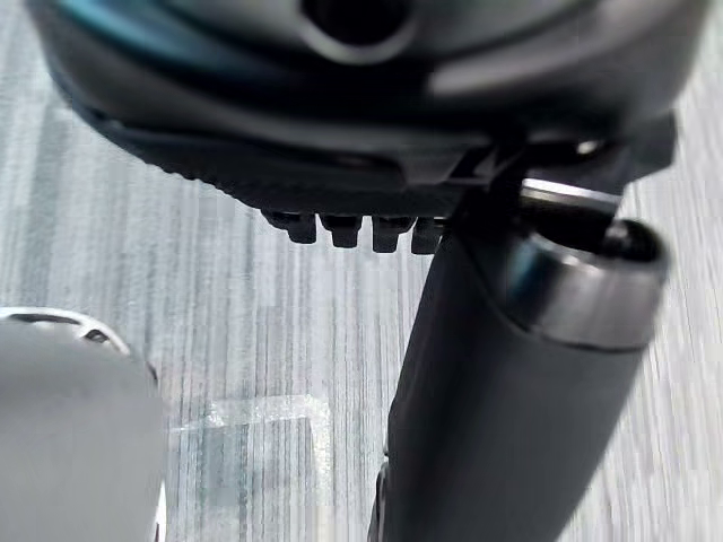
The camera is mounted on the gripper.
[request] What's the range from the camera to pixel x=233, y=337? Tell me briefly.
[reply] 525 millimeters, roughly.
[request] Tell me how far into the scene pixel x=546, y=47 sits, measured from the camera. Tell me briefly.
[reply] Roughly 38 millimeters from the viewpoint.
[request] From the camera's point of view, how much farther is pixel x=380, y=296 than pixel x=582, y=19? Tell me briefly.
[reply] 589 millimeters farther.
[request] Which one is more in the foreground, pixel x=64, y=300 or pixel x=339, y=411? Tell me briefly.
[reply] Pixel x=64, y=300, it seems.
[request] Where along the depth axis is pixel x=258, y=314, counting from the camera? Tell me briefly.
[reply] Roughly 542 millimeters.
